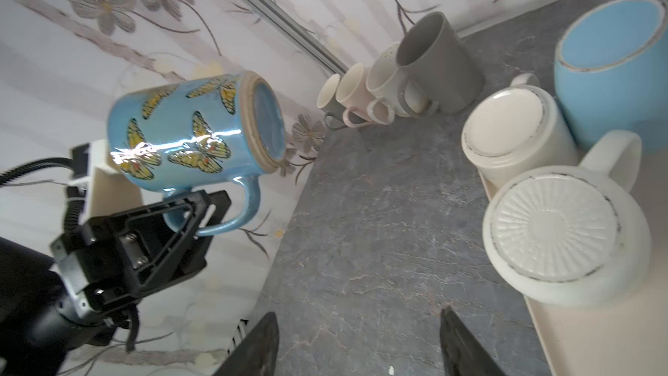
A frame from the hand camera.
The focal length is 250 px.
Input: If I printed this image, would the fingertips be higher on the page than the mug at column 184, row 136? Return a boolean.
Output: false
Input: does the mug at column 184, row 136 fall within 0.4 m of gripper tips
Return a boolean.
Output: true
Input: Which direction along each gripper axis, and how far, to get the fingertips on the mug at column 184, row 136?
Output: left: 0.125 m, up: 0.034 m, forward: 0.116 m
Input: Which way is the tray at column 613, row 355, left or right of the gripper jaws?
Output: right
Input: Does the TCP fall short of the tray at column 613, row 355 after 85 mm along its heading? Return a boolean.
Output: false
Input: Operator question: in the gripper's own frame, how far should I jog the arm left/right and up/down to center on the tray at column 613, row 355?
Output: right: 0.191 m, down: 0.103 m
